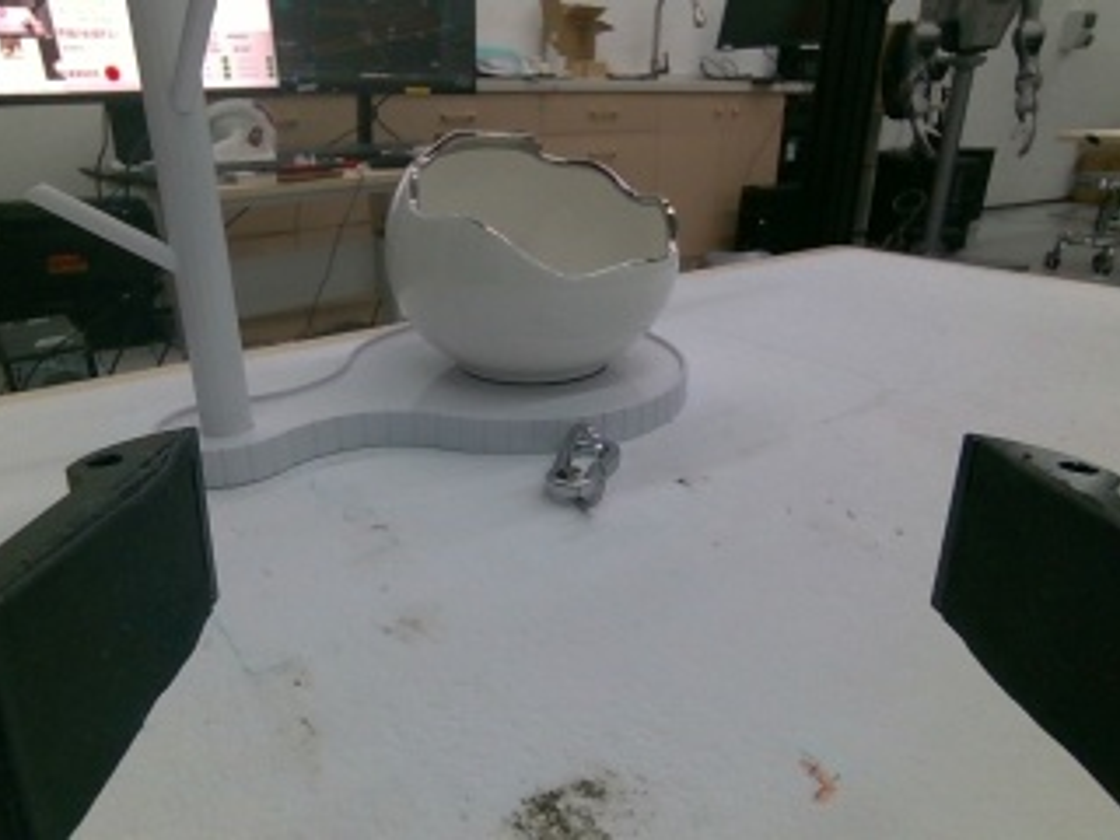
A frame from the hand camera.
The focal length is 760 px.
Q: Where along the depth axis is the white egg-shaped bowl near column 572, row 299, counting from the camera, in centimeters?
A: 30.9 cm
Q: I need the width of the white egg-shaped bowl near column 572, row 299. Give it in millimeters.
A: 126 mm
